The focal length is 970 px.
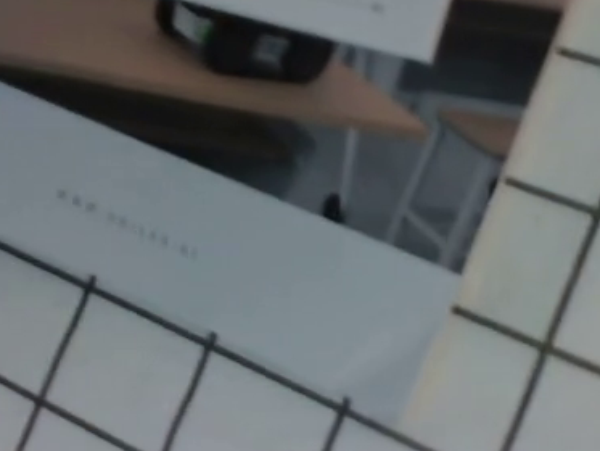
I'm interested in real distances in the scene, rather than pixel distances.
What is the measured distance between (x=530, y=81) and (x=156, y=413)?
15.3 centimetres

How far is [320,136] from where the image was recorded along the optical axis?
0.997ft

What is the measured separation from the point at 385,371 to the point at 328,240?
43 mm

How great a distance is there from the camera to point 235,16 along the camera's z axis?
0.319m

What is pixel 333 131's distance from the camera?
303 mm

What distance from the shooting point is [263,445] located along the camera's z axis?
293mm

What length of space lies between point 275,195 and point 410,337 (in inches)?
2.42

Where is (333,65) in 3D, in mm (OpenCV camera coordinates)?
(11, -50, 307)

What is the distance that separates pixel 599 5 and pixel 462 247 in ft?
0.270

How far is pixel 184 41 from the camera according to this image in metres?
0.324

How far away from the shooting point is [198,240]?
309 millimetres

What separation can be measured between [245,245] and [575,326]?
0.103m

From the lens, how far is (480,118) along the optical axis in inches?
11.46

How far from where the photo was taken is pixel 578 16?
11.41 inches

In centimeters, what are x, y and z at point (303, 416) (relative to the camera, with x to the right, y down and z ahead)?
(0.1, 5.7, 29.0)

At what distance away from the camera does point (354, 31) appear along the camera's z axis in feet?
1.005

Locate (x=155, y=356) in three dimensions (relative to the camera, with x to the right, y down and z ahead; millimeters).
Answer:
(-46, 41, 310)
